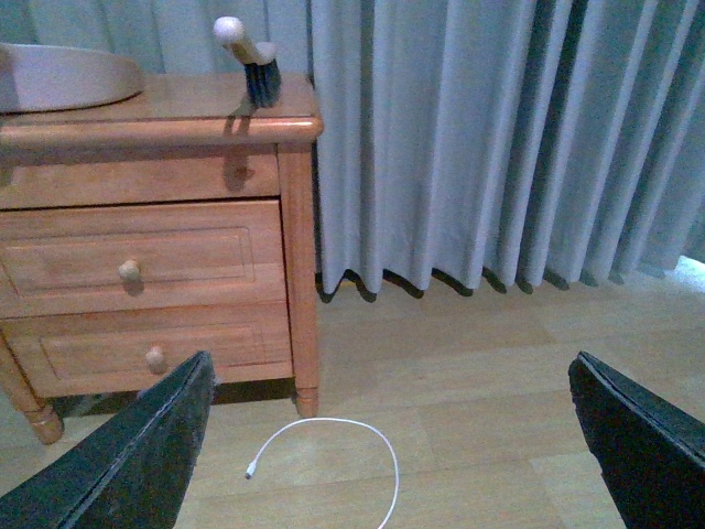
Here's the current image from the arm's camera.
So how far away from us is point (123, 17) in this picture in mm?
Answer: About 720 millimetres
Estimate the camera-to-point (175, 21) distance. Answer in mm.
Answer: About 726 millimetres
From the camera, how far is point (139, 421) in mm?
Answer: About 75 millimetres
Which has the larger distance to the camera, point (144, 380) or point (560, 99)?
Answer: Point (560, 99)
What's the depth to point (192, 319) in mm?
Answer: About 599 millimetres
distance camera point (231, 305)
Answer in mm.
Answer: About 598 millimetres
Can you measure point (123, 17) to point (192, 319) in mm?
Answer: About 526 millimetres
